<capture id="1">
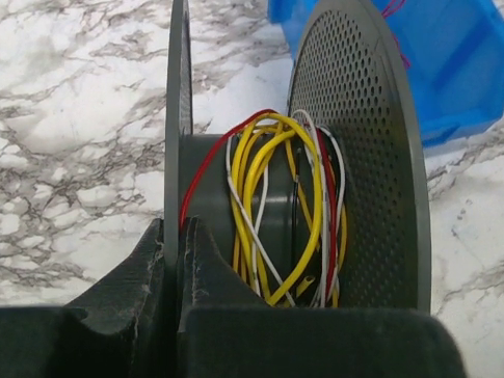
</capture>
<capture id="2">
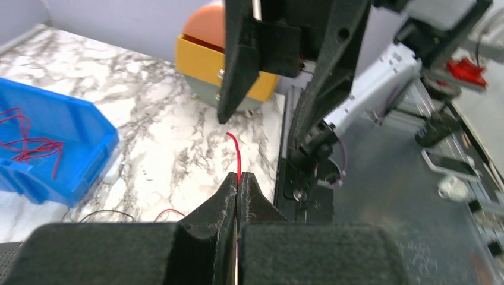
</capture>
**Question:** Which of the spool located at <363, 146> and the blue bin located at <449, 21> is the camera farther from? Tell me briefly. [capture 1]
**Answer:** Looks like the blue bin.

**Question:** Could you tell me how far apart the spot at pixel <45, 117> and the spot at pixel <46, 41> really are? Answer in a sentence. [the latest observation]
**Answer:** That's roughly 362 mm.

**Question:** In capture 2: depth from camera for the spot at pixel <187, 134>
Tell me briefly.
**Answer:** 595 mm.

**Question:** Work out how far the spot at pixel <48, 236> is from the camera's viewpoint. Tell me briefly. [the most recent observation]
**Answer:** Around 32 mm.

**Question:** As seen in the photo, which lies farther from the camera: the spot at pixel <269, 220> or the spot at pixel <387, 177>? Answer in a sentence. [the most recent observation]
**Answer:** The spot at pixel <387, 177>, it's more distant.

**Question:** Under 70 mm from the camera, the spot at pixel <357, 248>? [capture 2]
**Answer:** Yes.

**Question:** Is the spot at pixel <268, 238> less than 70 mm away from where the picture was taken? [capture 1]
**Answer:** No.

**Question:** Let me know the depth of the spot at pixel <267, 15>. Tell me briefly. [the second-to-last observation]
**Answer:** Approximately 512 mm.

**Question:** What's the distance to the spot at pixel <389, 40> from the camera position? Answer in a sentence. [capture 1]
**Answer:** I'd estimate 135 mm.

